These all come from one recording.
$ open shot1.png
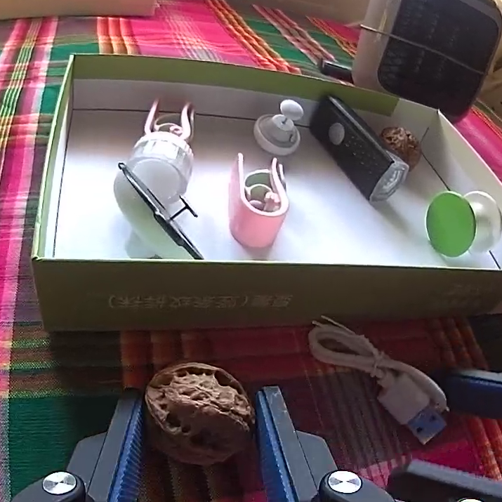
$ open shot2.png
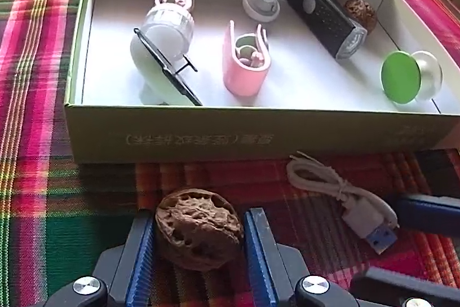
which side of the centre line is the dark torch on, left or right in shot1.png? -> right
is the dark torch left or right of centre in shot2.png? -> right
